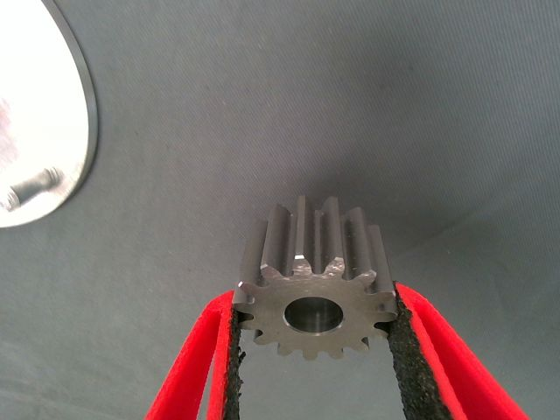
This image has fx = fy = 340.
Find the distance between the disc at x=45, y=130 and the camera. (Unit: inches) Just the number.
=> 5.8
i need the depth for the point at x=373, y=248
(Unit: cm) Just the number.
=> 8.8
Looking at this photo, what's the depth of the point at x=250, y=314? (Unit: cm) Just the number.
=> 8.9
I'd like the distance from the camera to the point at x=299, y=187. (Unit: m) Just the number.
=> 0.161
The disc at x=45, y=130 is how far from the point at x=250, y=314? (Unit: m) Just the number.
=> 0.129
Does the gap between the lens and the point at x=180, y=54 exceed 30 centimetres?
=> No.
